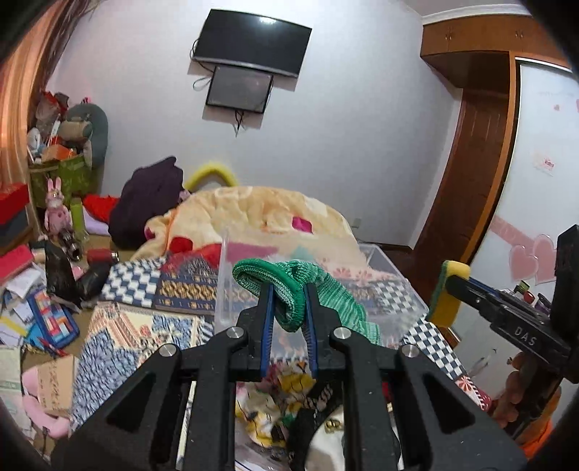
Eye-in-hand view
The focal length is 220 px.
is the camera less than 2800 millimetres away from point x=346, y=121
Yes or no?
yes
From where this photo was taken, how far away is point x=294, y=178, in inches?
65.5 inches
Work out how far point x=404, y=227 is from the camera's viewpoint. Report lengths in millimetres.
2206 millimetres
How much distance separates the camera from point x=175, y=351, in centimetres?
6.0 centimetres
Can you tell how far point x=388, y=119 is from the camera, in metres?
1.583 metres
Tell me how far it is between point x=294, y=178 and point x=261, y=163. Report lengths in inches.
10.9 inches
